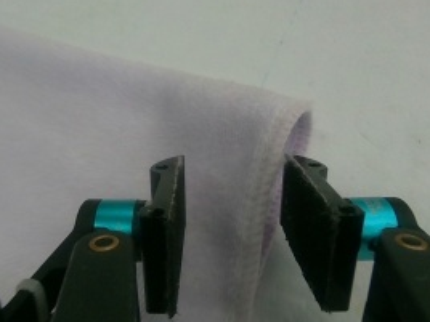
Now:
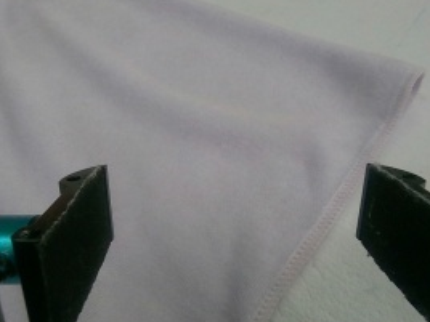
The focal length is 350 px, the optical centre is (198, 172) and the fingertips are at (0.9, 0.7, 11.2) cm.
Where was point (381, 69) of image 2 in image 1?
[251, 95]
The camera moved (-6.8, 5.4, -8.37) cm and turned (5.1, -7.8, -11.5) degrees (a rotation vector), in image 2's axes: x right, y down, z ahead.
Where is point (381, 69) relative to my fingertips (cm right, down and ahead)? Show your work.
Same point in image 1: (251, 95)
Lens distortion: small
Without the rotation = (251, 95) rotated by (-5.1, 7.8, 11.5) degrees = (311, 142)
Disparity in y = 142 - 69 = 73 px
Pixels from centre = 142 - 172 = -30 px
Depth = (focal length * move down - pixels from centre * move ahead) / disparity = (350 * 5.4 - (-30) * (-8.37)) / 73 = (1890 - 251.1) / 73 = 1638.9 / 73 = 22.5 cm
Right of the camera = (x - centre x) * depth / focal length = (381 - 198) * 22.5 / 350 = 11.8 cm
Down from the camera = (y - centre y) * depth / focal length = (69 - 172) * 22.5 / 350 = -6.6 cm
Offset = (right, down, depth) - fingertips = (11.8, -6.6, 22.5) - (0.9, 0.7, 11.2) = (10.9, -7.3, 11.3) cm
Would closing now pinch that exact spot? no
